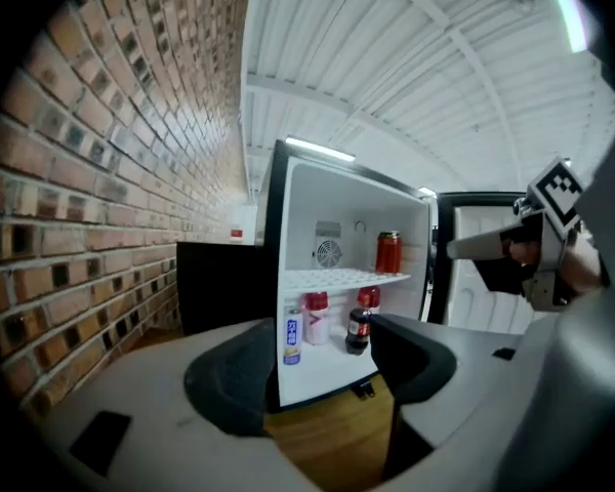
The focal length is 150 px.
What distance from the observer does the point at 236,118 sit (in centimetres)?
117.1

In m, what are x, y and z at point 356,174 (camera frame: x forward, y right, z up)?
(0.237, 0.081, 0.120)

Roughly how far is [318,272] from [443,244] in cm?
32.5

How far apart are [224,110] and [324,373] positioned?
151.3cm

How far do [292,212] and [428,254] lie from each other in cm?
38.2

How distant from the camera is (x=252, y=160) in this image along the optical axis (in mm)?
2823

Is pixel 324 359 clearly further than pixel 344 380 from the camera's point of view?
Yes

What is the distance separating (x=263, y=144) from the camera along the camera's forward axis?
96.41 inches

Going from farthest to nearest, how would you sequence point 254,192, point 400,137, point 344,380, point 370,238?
point 254,192
point 400,137
point 370,238
point 344,380

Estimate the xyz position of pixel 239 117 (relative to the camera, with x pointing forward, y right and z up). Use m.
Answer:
(1.264, -0.732, 1.336)

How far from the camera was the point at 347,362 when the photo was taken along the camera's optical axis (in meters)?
0.32

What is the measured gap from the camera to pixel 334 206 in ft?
1.38

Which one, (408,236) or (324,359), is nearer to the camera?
(324,359)

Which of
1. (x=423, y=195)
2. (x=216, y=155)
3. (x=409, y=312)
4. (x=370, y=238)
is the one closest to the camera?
(x=423, y=195)

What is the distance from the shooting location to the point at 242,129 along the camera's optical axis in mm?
1527

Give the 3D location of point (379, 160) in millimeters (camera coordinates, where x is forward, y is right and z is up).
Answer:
(2549, 1375, 1649)

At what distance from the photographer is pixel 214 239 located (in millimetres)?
1348

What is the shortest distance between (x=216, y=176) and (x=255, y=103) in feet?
4.22

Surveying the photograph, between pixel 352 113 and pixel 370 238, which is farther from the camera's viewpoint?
pixel 352 113

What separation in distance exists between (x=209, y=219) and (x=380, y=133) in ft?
7.66

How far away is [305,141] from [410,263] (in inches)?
81.73

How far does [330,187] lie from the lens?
27.9cm

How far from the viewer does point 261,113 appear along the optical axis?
5.482 ft
